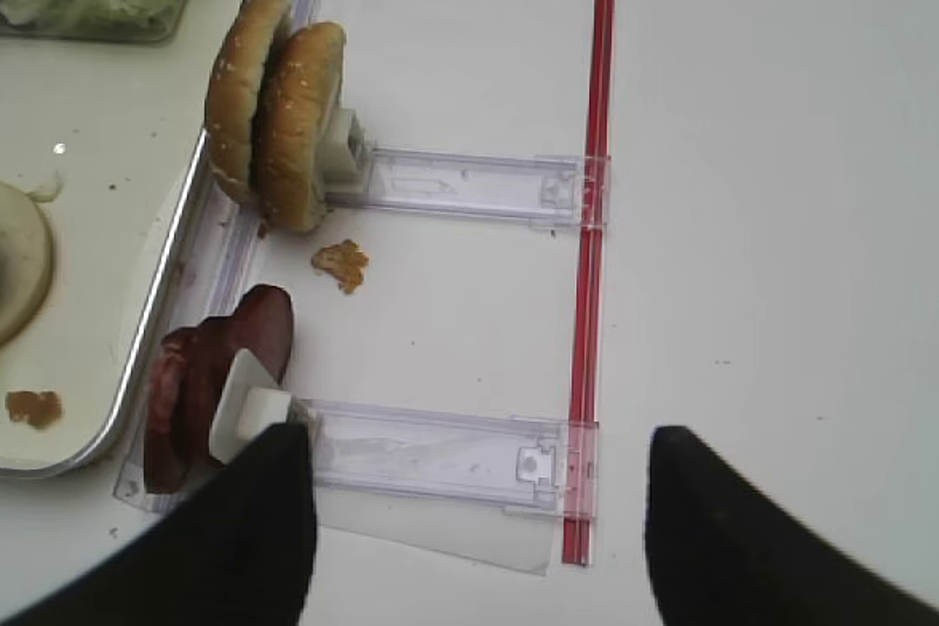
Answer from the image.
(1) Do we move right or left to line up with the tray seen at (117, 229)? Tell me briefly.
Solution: With the gripper as reference, the tray seen at (117, 229) sits to the left.
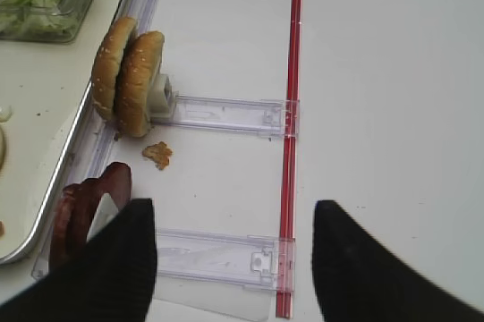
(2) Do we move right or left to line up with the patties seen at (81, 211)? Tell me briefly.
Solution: With the gripper as reference, the patties seen at (81, 211) sits to the left.
